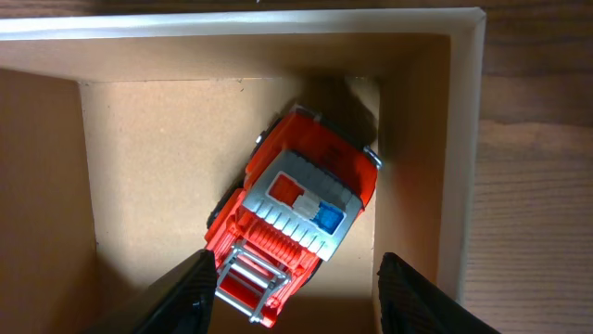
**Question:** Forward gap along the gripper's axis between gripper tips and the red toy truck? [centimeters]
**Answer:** 2.1 cm

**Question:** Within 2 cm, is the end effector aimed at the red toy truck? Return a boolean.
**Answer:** True

